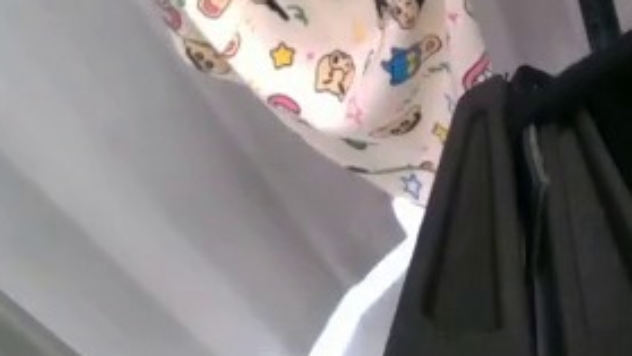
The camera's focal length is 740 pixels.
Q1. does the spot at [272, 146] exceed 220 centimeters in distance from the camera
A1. no

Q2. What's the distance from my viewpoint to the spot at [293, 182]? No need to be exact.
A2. 112 centimeters

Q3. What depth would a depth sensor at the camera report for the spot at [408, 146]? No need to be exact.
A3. 65 centimeters

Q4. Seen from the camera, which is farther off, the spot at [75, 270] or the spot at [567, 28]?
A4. the spot at [567, 28]

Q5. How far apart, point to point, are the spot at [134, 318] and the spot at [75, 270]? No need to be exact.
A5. 12 centimeters

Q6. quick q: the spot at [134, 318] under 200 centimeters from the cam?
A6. yes

